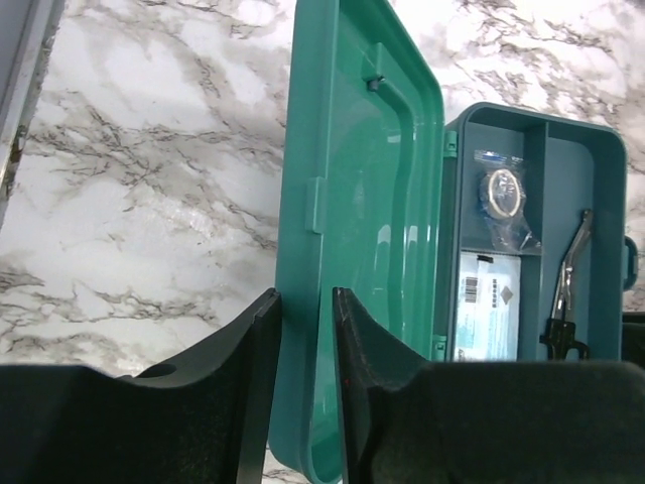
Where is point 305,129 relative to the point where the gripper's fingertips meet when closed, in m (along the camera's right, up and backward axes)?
(-0.001, 0.063, -0.001)

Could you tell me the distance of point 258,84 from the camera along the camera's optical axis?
374mm

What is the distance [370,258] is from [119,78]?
28.0 centimetres

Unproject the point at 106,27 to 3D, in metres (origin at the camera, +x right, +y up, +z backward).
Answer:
(-0.193, 0.192, -0.342)

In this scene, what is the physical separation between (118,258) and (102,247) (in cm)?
1.6

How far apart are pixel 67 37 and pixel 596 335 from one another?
20.22 inches

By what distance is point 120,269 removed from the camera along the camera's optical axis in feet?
1.112

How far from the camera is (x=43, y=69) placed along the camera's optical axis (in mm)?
330

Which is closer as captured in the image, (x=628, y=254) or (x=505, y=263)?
(x=505, y=263)

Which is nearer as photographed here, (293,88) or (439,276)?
(293,88)

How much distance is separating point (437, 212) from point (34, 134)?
33.2 centimetres

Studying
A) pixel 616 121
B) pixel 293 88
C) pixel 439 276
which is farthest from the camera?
pixel 616 121

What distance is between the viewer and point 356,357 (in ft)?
0.270

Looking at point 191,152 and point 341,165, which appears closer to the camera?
point 341,165

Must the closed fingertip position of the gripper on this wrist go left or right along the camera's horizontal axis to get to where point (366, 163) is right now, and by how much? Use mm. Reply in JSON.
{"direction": "right", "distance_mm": 31}

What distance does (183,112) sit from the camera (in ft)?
1.168

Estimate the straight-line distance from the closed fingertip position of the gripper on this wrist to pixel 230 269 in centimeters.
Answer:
22.7

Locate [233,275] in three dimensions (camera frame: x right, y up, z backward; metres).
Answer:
(-0.085, -0.026, -0.362)

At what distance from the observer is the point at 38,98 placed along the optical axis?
32.8 centimetres

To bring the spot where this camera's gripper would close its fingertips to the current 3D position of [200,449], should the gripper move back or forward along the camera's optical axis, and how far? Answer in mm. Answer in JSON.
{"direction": "back", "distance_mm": 91}

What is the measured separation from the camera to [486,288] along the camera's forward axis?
0.996ft

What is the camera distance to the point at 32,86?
328mm

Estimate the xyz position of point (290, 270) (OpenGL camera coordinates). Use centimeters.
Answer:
(-1.3, -0.9, -14.8)

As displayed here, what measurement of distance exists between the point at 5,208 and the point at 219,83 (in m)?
0.208

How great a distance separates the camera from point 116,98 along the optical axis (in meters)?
0.342

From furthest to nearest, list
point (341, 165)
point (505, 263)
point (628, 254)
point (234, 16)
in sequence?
point (234, 16), point (628, 254), point (505, 263), point (341, 165)

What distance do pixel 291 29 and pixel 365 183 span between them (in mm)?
239
